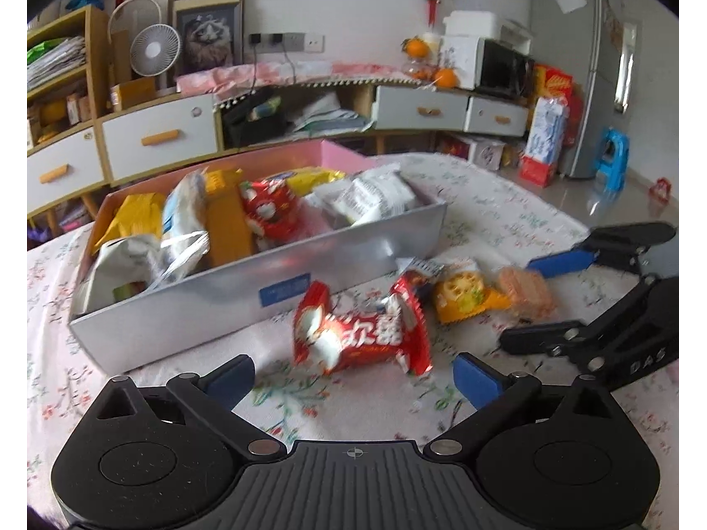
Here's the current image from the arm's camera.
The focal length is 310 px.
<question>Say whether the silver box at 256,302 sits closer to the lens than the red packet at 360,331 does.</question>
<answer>No</answer>
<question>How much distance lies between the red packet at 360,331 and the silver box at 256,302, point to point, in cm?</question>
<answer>6.3</answer>
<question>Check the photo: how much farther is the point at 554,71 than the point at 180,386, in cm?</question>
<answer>104.4</answer>
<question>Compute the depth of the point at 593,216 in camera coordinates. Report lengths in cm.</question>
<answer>120.4</answer>
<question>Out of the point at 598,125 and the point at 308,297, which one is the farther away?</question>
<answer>point at 598,125</answer>
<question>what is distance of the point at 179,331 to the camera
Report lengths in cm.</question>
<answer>14.3</answer>
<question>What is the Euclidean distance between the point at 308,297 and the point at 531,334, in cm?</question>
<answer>11.9</answer>
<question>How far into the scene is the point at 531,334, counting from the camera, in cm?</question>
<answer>14.4</answer>
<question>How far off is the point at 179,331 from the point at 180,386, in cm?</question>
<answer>7.3</answer>
